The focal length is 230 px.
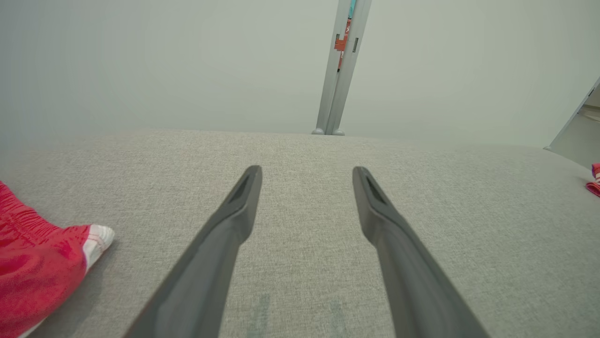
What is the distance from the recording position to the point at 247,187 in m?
0.088

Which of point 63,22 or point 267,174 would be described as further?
point 63,22

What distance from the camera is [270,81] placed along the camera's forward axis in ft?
2.000

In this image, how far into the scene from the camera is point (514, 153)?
1.458 ft

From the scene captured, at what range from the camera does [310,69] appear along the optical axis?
23.89 inches

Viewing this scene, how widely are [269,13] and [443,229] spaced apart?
549 mm

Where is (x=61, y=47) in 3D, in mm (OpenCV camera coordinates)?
(-546, -259, 491)

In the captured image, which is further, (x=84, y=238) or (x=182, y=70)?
(x=182, y=70)

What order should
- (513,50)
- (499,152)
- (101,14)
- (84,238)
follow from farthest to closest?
(513,50), (101,14), (499,152), (84,238)

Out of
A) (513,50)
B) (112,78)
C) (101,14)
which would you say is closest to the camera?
(101,14)

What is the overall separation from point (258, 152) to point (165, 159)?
11.2 centimetres

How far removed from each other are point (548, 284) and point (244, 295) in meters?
0.263

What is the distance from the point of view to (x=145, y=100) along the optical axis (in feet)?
1.921

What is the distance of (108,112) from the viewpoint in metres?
0.586

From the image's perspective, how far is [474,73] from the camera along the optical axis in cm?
68.2

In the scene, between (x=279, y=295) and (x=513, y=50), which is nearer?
(x=279, y=295)

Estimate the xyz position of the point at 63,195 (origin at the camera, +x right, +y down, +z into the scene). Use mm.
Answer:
(-224, 33, 207)

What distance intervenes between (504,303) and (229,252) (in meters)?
0.226

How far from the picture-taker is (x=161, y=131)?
0.343m

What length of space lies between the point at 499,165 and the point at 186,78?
0.688 meters

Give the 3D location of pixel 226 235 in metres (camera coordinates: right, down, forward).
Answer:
(-0.023, 0.023, 0.071)

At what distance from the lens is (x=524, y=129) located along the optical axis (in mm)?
841

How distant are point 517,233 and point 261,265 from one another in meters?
0.272
